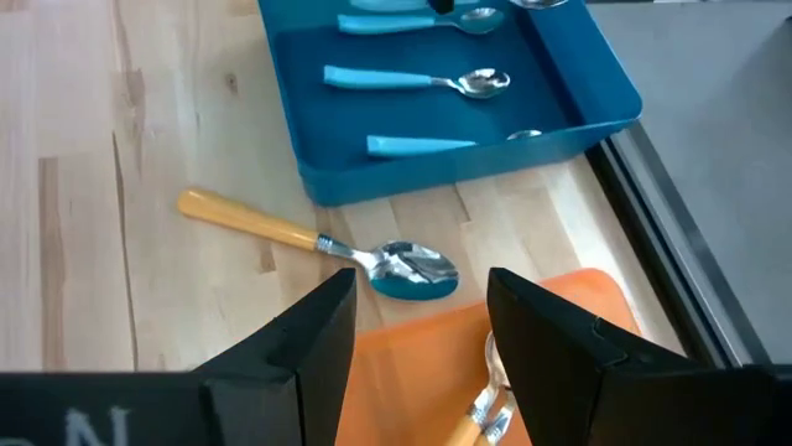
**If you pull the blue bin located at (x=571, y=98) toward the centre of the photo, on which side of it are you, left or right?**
left

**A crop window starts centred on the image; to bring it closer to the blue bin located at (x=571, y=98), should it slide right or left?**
right

